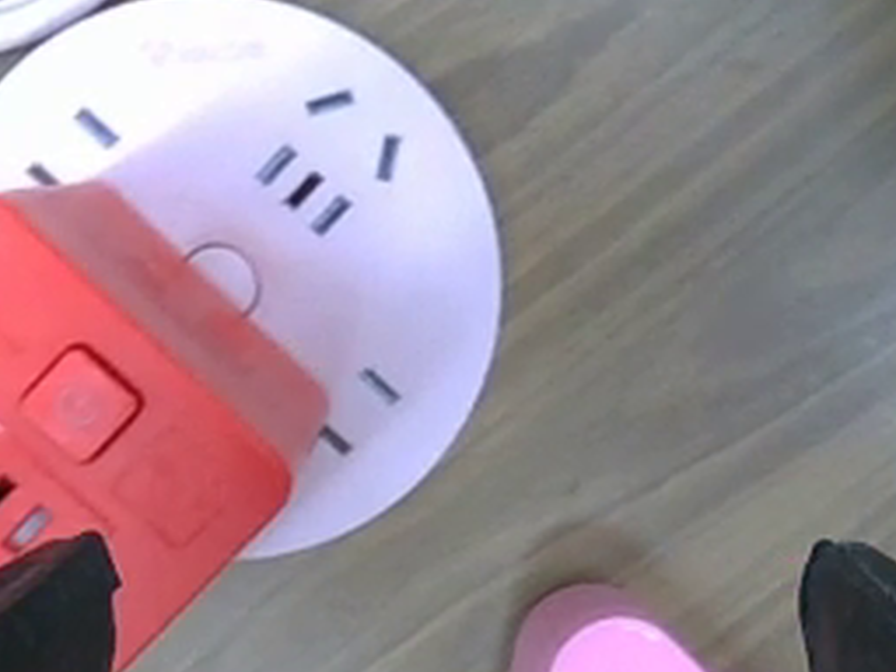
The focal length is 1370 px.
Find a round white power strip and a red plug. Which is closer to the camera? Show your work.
Round white power strip: at (264, 134), depth ≈ 23.6 cm
Red plug: at (47, 379), depth ≈ 18.2 cm
Depths: 18.2 < 23.6
Answer: red plug
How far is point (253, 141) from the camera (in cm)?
23.6
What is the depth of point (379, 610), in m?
0.283
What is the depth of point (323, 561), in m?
0.280
